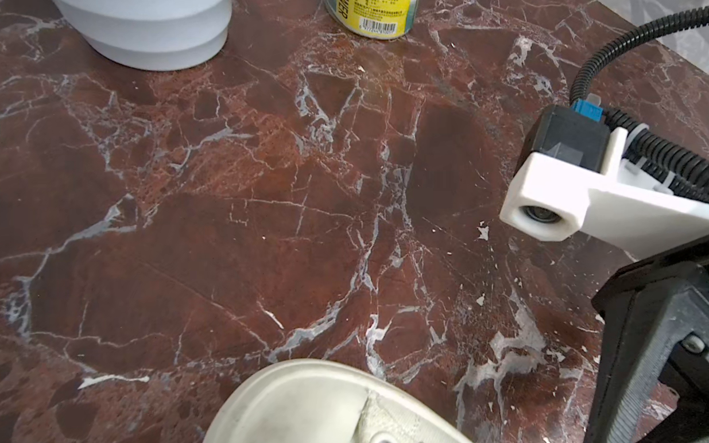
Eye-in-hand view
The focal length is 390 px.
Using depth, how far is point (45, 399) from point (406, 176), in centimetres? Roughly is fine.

Just about 22 cm.

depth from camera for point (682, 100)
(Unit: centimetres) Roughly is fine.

39 cm, roughly.

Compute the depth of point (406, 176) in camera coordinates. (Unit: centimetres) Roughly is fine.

I'd say 28 cm.

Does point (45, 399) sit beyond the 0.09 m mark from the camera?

yes

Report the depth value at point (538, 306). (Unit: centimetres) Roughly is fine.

That's 24 cm.

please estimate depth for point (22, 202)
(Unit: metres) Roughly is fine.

0.25 m or so.

